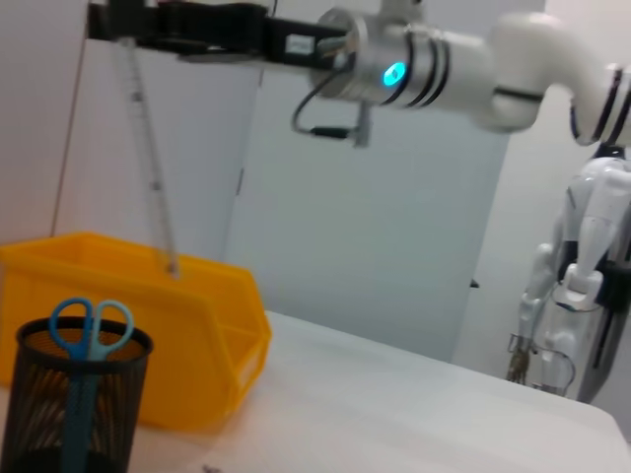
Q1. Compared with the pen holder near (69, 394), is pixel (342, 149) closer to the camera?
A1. Nope

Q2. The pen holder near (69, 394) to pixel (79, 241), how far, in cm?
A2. 28.3 centimeters

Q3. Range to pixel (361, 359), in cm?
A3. 78.3 centimeters

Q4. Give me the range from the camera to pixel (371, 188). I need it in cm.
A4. 92.5 centimeters

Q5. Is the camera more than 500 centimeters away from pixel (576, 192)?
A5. Nope

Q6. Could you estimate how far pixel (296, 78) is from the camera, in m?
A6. 0.913 meters

